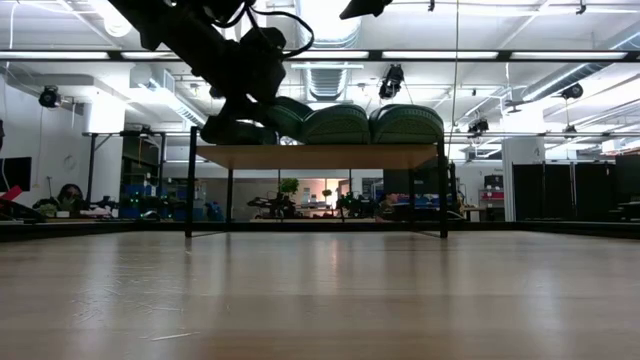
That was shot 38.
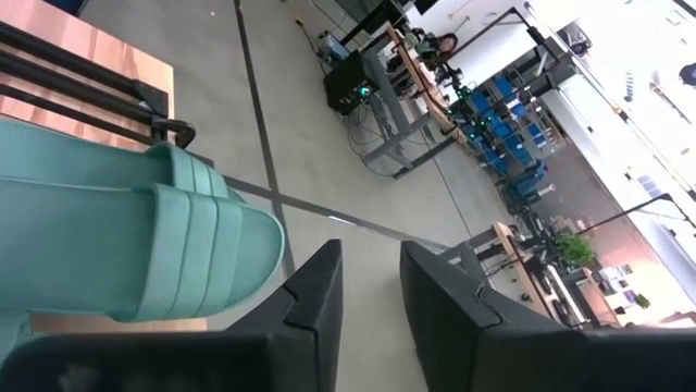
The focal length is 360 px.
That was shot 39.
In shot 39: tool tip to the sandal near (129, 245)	23.0 cm
